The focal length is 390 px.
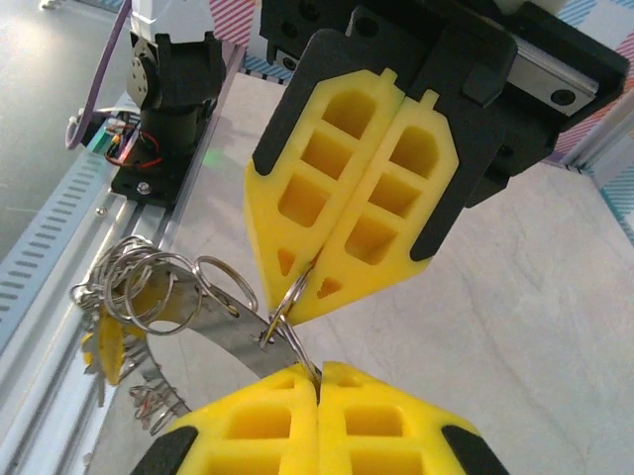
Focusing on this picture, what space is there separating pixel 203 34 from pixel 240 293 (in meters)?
0.25

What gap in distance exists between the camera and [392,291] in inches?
17.34

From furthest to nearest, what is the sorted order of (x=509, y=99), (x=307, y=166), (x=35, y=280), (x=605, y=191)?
(x=605, y=191), (x=35, y=280), (x=509, y=99), (x=307, y=166)

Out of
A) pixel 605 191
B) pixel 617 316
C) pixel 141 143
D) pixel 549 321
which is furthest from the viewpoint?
pixel 605 191

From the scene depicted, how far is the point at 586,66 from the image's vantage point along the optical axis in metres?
0.10

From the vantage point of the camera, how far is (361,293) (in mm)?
94

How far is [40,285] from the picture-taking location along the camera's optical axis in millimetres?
334

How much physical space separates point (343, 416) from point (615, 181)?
35.88 inches

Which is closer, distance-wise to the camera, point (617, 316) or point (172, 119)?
point (172, 119)

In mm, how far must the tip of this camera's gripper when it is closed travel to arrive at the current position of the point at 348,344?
300

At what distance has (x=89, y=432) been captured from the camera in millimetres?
278

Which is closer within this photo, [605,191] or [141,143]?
[141,143]

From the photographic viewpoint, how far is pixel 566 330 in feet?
1.58

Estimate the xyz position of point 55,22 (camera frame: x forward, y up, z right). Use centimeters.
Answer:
(57.7, 32.4, -38.4)

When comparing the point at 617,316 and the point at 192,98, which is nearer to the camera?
the point at 192,98

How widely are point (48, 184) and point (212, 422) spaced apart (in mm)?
430

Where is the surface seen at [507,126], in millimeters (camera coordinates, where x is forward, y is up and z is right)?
(118, 34, 60)

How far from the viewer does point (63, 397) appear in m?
0.29

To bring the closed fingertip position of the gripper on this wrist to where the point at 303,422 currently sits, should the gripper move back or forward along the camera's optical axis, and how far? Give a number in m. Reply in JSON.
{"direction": "back", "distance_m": 0.028}

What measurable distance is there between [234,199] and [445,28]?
388 millimetres

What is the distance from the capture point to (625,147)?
0.75 metres

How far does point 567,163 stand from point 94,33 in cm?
93.9

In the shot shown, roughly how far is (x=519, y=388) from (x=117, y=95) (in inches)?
23.84

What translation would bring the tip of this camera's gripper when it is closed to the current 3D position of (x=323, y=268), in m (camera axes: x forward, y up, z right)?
(0.000, 0.028, 0.001)

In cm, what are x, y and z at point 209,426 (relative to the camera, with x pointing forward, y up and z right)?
(6.4, -3.1, -1.7)

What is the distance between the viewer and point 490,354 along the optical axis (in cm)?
42.4

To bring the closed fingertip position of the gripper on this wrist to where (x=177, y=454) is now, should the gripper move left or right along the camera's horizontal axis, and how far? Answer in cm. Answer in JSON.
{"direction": "left", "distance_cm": 2.1}
